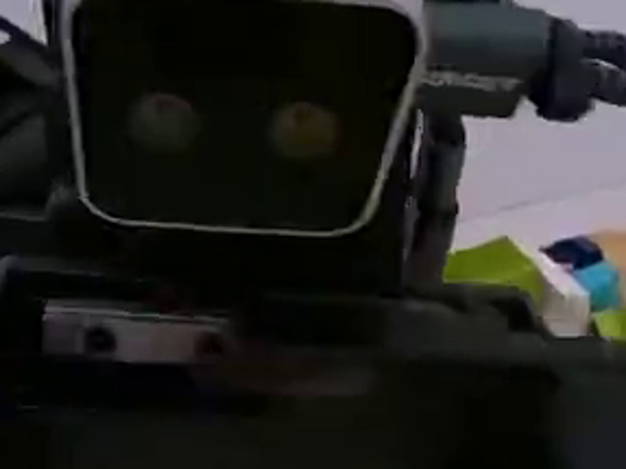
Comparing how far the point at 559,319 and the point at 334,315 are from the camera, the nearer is the point at 334,315.
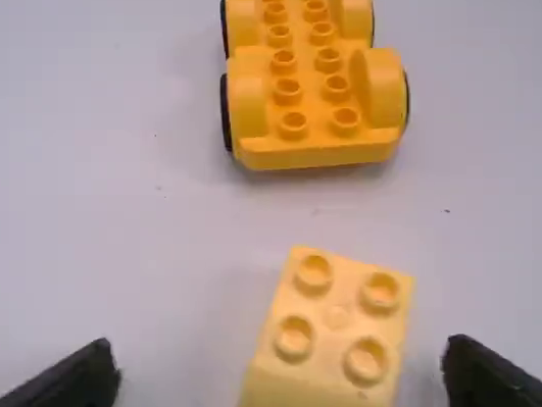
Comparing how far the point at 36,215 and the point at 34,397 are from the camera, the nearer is the point at 34,397.
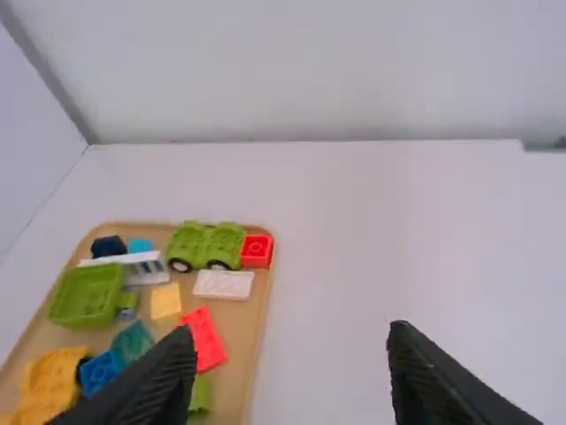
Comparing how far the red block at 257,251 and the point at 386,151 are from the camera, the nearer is the red block at 257,251.
